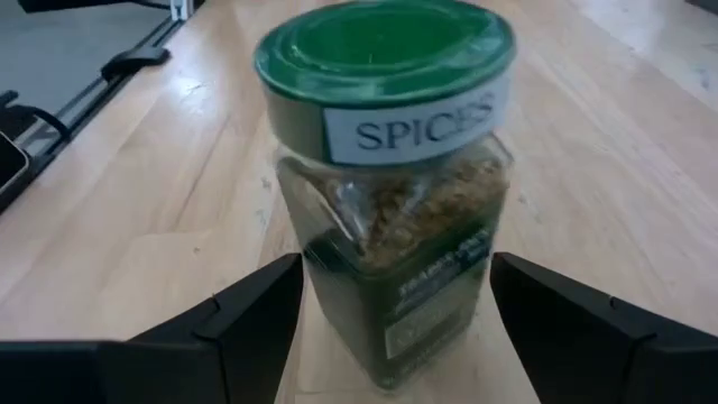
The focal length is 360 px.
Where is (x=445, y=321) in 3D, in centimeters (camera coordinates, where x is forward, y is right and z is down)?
(10.5, 2.5, 3.4)

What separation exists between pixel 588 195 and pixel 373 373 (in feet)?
0.45

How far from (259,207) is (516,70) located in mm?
215

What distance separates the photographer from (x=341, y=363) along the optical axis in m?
0.13

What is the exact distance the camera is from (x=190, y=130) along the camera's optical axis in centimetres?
25.3

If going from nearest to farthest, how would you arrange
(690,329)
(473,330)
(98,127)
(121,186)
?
(690,329), (473,330), (121,186), (98,127)

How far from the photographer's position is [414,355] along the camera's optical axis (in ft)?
0.35

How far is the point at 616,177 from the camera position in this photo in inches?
7.16

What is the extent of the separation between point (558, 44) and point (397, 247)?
0.31 metres

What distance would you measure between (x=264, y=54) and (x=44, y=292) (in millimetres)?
176

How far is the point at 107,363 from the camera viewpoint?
1.42 inches

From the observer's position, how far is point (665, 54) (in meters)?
0.27

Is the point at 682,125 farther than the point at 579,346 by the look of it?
Yes

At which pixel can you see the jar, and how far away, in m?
(386, 202), 0.068 m

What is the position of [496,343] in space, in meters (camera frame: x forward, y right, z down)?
(0.129, 0.048, 0.050)

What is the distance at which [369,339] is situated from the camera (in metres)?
0.09

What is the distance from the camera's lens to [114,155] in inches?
9.44

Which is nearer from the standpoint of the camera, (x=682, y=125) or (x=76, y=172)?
(x=682, y=125)
